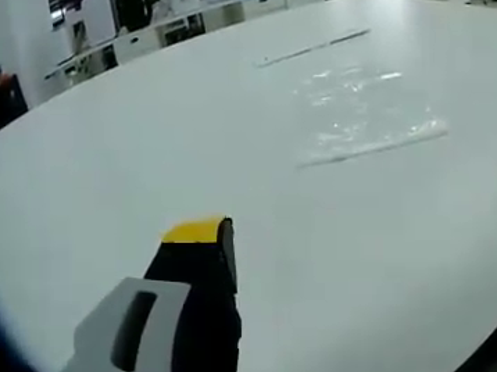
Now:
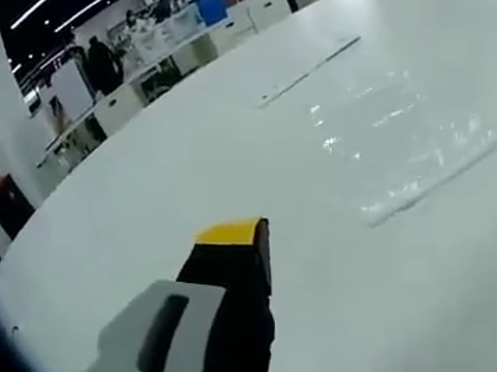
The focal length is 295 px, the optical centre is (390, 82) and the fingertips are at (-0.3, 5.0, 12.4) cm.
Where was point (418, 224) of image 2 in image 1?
[341, 177]
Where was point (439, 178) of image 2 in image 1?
[373, 146]
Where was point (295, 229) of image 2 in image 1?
[247, 170]
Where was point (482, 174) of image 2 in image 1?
[414, 153]
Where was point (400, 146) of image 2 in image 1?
[359, 119]
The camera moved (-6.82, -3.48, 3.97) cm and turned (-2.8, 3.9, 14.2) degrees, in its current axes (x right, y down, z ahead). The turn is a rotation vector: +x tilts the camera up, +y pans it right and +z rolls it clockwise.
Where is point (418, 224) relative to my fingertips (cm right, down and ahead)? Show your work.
In image 1: (341, 177)
Lens distortion: large, but it mostly cancels out here
Without the rotation = (341, 177) rotated by (2.8, -3.9, -14.2) degrees = (344, 174)
Disparity in x = 344 − 418 = -74 px
Pixels from centre = 344 − 390 = -46 px
Depth = (focal length × move right − pixels from centre × move ahead) ÷ disparity = (295 × (-6.82) − (-46) × 3.97) ÷ (-74) = (-2011.9 − (-182.62)) ÷ (-74) = -1829.28 ÷ (-74) = 24.7 cm
Right of the camera ≈ 2.6 cm
Down from the camera ≈ 13.0 cm
From the fingertips = (right, down, depth) − fingertips = (2.6, 13.0, 24.7) − (-0.3, 5.0, 12.4) = (2.9, 8.0, 12.3) cm
Between the fingers? no
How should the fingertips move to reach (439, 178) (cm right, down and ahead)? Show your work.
In image 1: (373, 146)
Lens distortion: small
Without the rotation = (373, 146) rotated by (2.8, -3.9, -14.2) degrees = (368, 136)
Disparity in x = 368 − 439 = -71 px
Pixels from centre = 368 − 390 = -22 px
Depth = (focal length × move right − pixels from centre × move ahead) ÷ disparity = (295 × (-6.82) − (-22) × 3.97) ÷ (-71) = (-2011.9 − (-87.34)) ÷ (-71) = -1924.56 ÷ (-71) = 27.1 cm
Right of the camera ≈ 4.7 cm
Down from the camera ≈ 9.2 cm
From the fingertips = (right, down, depth) − fingertips = (4.7, 9.2, 27.1) − (-0.3, 5.0, 12.4) = (5.0, 4.2, 14.7) cm
Between the fingers? no
